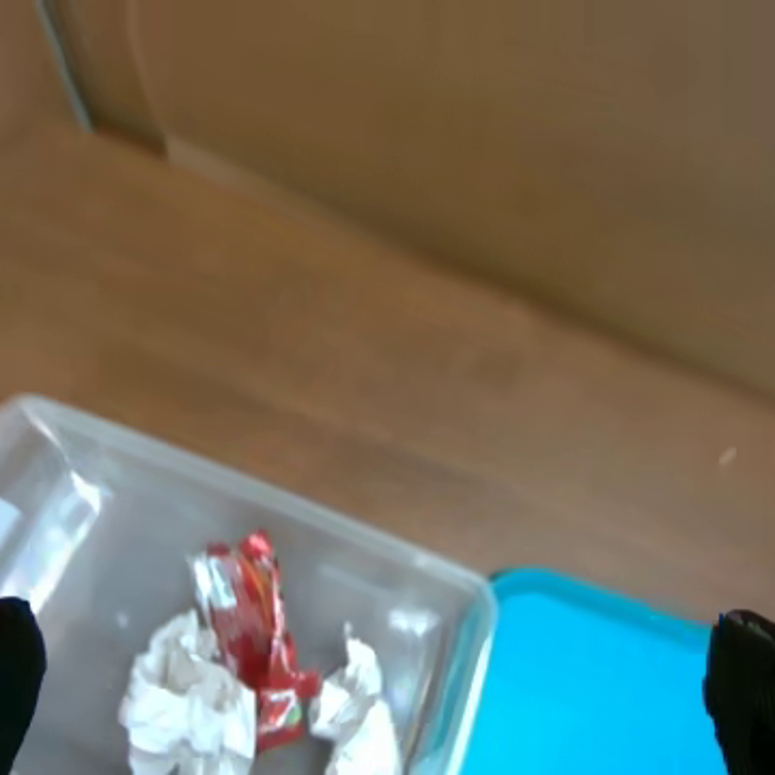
How far in front of the end effector tip, along its axis, is the red wrapper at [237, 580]?
(A) 1844mm
(B) 278mm
(C) 981mm
(D) 522mm
(B)
so is the red wrapper left of the tool tip or what
(A) Yes
(B) No
(A)
